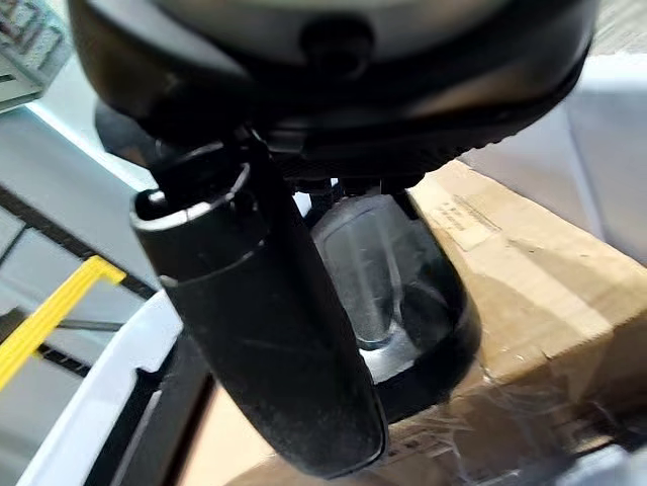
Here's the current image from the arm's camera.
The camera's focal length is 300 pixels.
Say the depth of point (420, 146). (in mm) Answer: 61mm
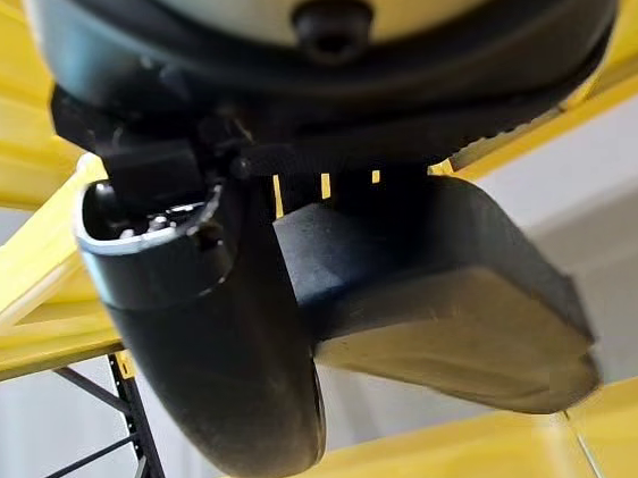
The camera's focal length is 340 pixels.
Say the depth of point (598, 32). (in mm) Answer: 52mm
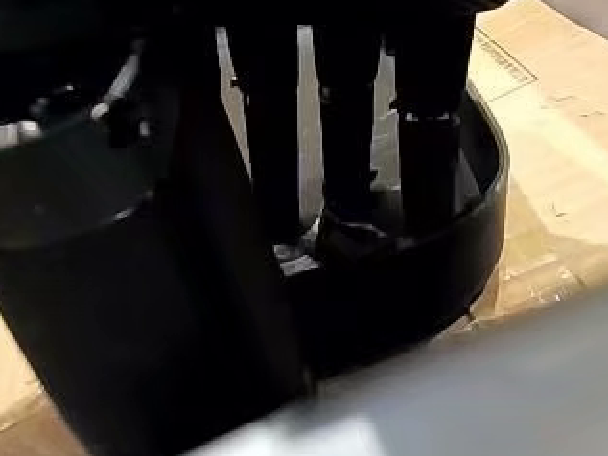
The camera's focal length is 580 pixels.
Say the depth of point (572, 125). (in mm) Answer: 172mm
